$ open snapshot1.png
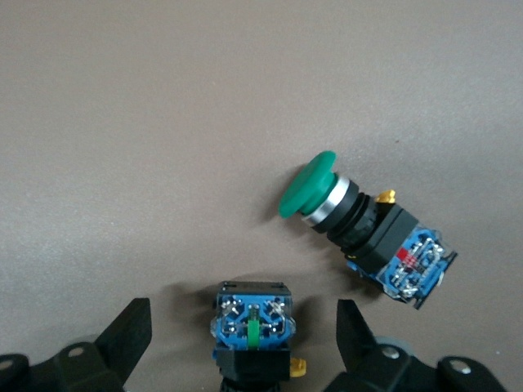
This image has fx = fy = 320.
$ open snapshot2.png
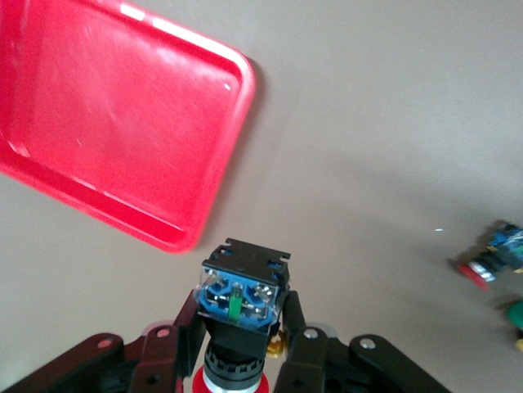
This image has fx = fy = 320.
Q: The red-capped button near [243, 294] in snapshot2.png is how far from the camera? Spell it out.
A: five inches
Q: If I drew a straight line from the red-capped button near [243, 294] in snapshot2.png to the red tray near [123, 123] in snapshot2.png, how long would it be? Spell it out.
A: fourteen inches
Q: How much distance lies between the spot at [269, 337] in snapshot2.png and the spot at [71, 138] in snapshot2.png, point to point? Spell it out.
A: seventeen inches
